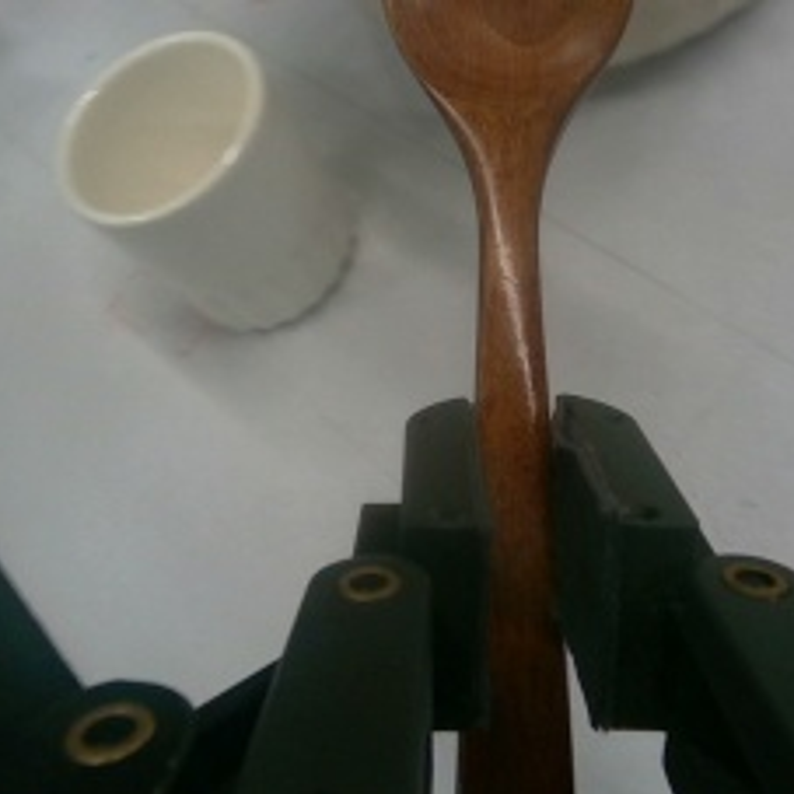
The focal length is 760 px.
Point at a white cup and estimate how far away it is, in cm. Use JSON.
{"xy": [155, 110], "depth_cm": 22.6}
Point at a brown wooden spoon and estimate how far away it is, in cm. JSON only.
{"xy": [505, 57], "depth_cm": 11.4}
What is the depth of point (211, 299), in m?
0.229
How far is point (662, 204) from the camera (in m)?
0.226
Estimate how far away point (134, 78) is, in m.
0.217
